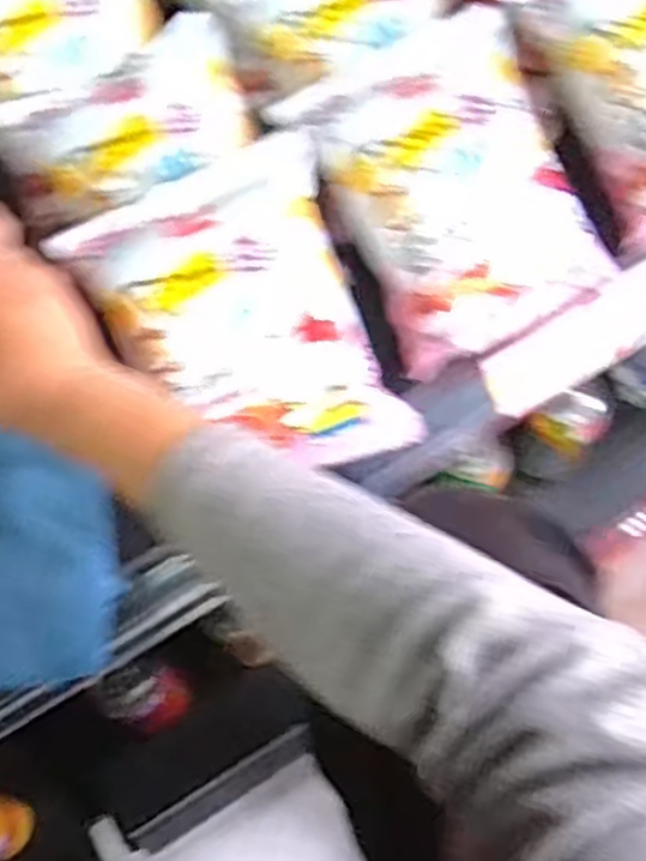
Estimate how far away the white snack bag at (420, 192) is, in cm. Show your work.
Opposite edges: (381, 49), (529, 330)
Real size: about 18.1 cm
Size in pixels = sqrt((529 - 381)^2 + (330 - 49)^2) = 318 px
Focal length: about 900 px
Depth = focal length * real size / size in pixels = 900 * 18.1 / 318 = 51.2 cm
